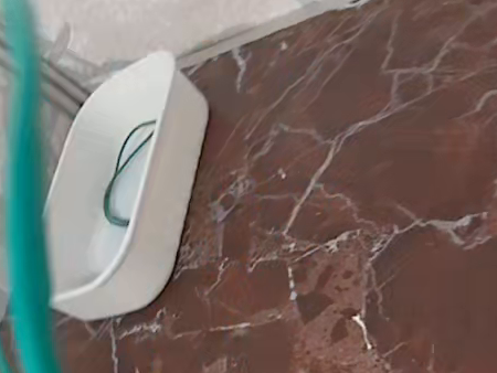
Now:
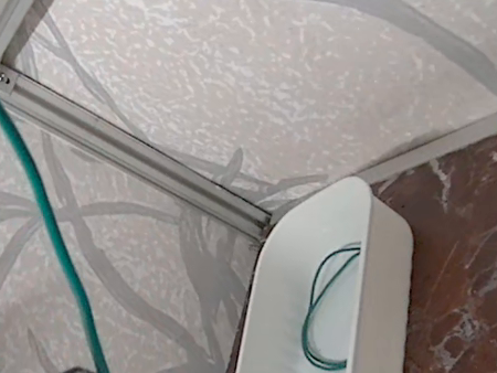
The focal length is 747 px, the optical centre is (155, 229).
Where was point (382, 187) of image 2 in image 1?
[191, 70]
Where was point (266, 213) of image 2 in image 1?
[86, 92]
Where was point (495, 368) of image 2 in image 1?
[255, 217]
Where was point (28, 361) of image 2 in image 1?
out of view
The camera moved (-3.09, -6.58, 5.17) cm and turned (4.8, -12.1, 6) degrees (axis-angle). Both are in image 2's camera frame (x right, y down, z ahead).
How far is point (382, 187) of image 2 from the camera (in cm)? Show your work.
In image 1: (191, 70)
Lens distortion: small, but non-square pixels can throw off triangulation
Estimated depth ~ 73.5 cm
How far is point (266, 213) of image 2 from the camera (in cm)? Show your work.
In image 1: (86, 92)
Lens distortion: small, but non-square pixels can throw off triangulation
Estimated depth ~ 96.8 cm
